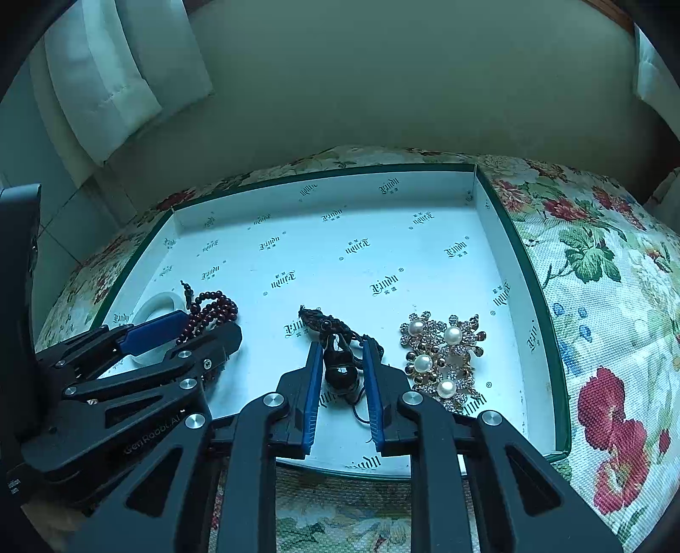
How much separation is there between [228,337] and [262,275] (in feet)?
0.212

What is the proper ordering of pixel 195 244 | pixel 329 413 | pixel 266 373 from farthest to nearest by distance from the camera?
pixel 195 244, pixel 266 373, pixel 329 413

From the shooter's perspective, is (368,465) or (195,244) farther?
(195,244)

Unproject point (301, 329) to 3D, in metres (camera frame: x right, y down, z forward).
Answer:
(-0.025, 0.027, 0.155)

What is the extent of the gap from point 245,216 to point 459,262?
0.207 metres

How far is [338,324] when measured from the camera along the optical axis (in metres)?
0.135

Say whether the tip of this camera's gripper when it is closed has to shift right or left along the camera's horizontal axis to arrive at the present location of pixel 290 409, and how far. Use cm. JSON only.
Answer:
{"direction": "left", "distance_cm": 1.8}

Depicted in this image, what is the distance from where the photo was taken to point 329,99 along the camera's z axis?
1.092 ft

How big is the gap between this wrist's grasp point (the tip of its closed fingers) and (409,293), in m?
0.057

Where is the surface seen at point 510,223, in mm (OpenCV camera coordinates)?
(102, -37, 133)

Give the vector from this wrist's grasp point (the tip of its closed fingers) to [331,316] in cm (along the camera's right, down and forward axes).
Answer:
(-0.8, -1.9, 1.6)

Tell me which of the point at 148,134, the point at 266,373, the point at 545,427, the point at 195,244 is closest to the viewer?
the point at 545,427

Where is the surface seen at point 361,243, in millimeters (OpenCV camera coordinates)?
(14, -30, 192)

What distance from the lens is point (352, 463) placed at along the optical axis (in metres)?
0.101

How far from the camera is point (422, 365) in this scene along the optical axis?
0.386 ft

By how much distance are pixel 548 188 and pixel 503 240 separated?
20.1cm

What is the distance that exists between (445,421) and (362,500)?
6.8 centimetres

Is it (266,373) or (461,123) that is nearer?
(266,373)

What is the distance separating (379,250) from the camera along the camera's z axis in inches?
7.26

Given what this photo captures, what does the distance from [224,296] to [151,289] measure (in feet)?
0.402

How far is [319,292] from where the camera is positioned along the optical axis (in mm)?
170

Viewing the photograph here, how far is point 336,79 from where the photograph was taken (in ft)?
1.003

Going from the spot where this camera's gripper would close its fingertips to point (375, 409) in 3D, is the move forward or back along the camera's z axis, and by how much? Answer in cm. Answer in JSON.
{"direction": "back", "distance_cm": 5.6}

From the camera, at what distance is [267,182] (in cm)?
22.6

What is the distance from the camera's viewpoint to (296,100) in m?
0.336

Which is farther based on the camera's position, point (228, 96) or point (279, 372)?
point (228, 96)

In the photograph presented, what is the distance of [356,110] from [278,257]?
29.7 cm
